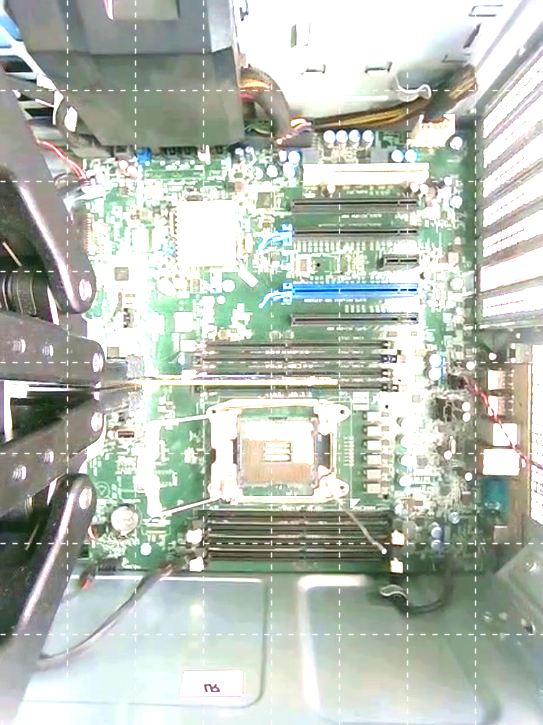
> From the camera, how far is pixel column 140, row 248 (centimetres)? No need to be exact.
33
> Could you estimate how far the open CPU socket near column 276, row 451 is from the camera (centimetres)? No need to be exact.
33
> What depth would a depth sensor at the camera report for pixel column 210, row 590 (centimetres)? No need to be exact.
31
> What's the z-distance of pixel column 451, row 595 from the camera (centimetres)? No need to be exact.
30
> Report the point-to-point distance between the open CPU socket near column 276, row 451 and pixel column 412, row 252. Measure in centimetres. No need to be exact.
17
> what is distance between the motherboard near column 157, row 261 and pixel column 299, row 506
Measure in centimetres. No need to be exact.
21
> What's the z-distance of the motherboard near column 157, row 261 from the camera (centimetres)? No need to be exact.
33
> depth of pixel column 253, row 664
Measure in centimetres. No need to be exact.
24
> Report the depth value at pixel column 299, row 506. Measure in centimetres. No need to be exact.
33
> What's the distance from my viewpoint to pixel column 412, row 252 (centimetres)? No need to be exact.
32
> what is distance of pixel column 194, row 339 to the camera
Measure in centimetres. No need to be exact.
33
